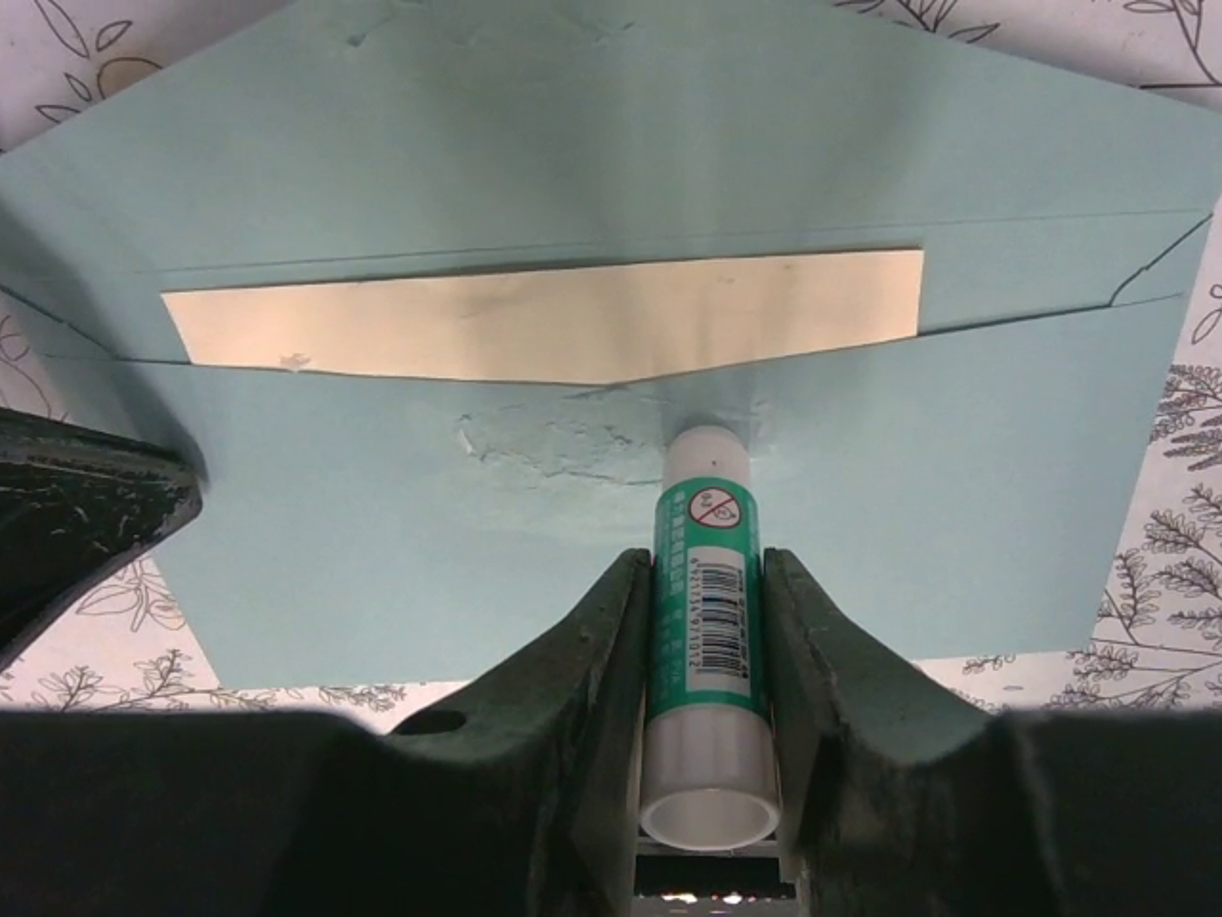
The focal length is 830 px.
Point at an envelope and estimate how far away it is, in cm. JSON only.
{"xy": [392, 138], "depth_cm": 13.6}
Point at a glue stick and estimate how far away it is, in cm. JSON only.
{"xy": [707, 810], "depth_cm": 11.1}
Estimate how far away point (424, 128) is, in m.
0.14
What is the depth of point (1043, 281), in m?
0.15
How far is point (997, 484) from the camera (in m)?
0.18
